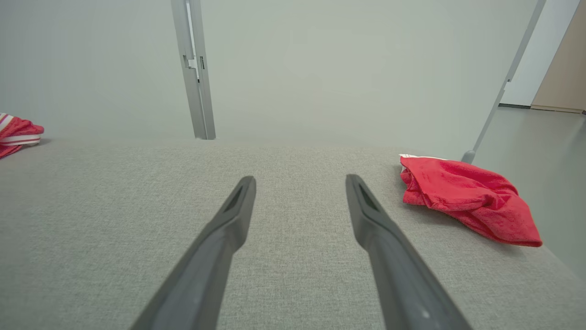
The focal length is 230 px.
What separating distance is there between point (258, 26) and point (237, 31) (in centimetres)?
6.2

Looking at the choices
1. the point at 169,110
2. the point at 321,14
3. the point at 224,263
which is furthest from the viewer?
the point at 169,110

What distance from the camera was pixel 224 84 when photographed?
0.716 m

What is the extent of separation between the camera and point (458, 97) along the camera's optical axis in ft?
2.433

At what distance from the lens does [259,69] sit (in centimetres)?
69.4

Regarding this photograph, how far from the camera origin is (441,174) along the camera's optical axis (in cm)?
31.2

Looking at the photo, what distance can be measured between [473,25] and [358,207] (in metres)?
0.857

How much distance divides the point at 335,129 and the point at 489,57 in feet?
1.710

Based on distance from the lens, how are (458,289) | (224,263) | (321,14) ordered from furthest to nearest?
1. (321,14)
2. (458,289)
3. (224,263)

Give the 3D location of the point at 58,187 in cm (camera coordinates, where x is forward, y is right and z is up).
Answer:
(30.4, -32.6, -3.2)

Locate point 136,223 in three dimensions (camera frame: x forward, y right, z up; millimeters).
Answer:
(255, -178, -68)

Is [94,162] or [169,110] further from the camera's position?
[169,110]

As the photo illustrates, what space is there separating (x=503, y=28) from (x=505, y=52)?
7.2cm

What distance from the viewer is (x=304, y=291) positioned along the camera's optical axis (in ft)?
0.677

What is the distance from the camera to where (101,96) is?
0.726 m

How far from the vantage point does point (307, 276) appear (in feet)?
0.716

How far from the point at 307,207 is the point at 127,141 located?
399 millimetres

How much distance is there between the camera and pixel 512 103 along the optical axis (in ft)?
9.761

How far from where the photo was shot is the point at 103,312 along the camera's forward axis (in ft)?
0.587

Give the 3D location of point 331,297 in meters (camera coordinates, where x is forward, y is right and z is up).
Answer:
(0.204, 0.036, -0.120)

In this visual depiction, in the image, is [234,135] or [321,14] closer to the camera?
[321,14]

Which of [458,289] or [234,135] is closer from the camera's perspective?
[458,289]

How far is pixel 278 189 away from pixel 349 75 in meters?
0.531
